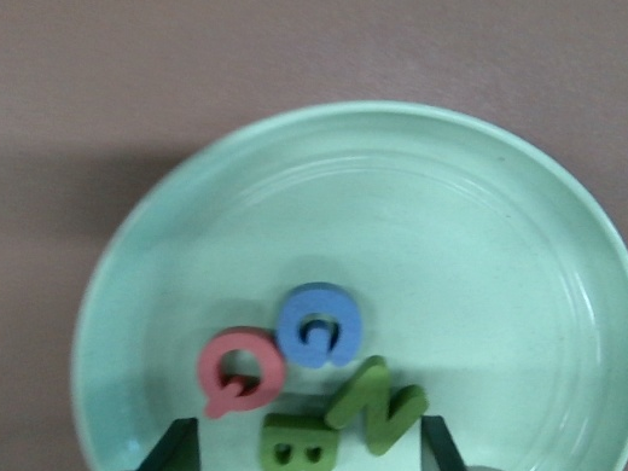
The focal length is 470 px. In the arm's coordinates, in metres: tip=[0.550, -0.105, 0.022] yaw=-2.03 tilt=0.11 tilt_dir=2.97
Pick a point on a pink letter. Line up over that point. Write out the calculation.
Pink letter: at (228, 394)
Spot straight below the gripper: (310, 402)
Offset right in the image ~ -0.030 m
Offset up in the image ~ 0.009 m
Image right, in the arm's axes = (cos(yaw), sin(yaw)) = (cos(-2.03), sin(-2.03)) = (-0.443, -0.896)
Image up, in the arm's axes = (-sin(yaw), cos(yaw)) = (0.896, -0.443)
Move = offset right * image right + offset up * image up = -0.030 * (-0.443, -0.896) + 0.009 * (0.896, -0.443) = (0.021, 0.023) m
New position = tip + move = (0.550, -0.105) + (0.021, 0.023) = (0.571, -0.082) m
Distance to move = sqrt(0.021**2 + 0.023**2) = 0.031 m
Lined up already (within 0.02 m)? 0.031 >= 0.02, so no
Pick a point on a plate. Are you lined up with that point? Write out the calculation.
Plate: at (488, 273)
Spot straight below the gripper: (310, 402)
Offset right in the image ~ 0.068 m
Offset up in the image ~ 0.052 m
Image right, in the arm's axes = (cos(yaw), sin(yaw)) = (cos(-2.03), sin(-2.03)) = (-0.443, -0.896)
Image up, in the arm's axes = (-sin(yaw), cos(yaw)) = (0.896, -0.443)
Move = offset right * image right + offset up * image up = 0.068 * (-0.443, -0.896) + 0.052 * (0.896, -0.443) = (0.016, -0.084) m
New position = tip + move = (0.550, -0.105) + (0.016, -0.084) = (0.566, -0.189) m
Distance to move = sqrt(0.016**2 + (-0.084)**2) = 0.086 m
Lined up (within 0.02 m)? 0.086 >= 0.02, so no
